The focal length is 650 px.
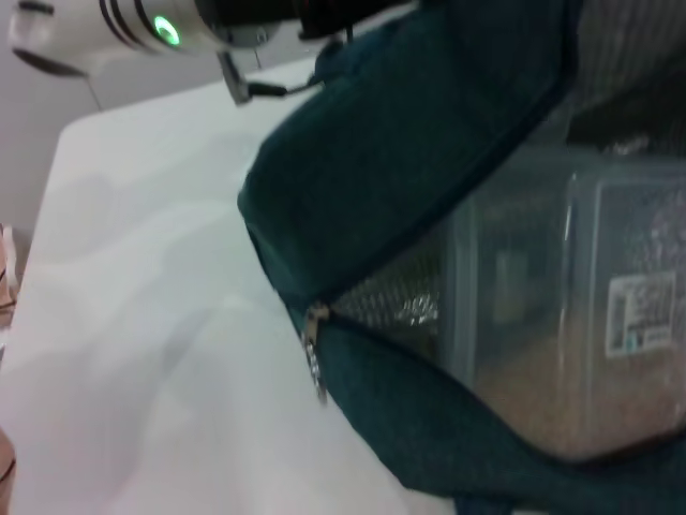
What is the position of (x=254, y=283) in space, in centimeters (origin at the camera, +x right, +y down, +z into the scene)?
(-6.5, 1.6, 44.4)

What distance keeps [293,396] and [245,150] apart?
0.28 m

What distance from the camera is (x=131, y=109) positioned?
67.2 centimetres

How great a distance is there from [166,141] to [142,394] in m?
0.30

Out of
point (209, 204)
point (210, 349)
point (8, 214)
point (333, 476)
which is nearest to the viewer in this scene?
point (333, 476)

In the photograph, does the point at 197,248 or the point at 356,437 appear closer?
the point at 356,437

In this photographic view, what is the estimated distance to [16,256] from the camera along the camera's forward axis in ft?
4.90

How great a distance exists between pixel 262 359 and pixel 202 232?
14.6 cm

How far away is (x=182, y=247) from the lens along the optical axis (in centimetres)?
48.5

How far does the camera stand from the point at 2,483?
355mm

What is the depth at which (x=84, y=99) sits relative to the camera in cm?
129.5

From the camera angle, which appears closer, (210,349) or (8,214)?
(210,349)

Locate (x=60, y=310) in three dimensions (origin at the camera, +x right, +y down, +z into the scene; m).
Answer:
(-0.199, 0.034, 0.449)

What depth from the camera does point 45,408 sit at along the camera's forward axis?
0.39 meters

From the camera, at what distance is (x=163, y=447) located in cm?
35.2

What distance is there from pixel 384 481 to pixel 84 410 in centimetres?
18.2

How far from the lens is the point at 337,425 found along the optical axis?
1.140ft

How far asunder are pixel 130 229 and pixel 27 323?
0.348ft

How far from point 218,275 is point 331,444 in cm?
16.7

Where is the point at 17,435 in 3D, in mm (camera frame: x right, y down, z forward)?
(-189, 99, 373)

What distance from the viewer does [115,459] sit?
351mm

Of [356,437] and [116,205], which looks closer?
[356,437]

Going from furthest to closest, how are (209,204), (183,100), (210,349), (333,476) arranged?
1. (183,100)
2. (209,204)
3. (210,349)
4. (333,476)
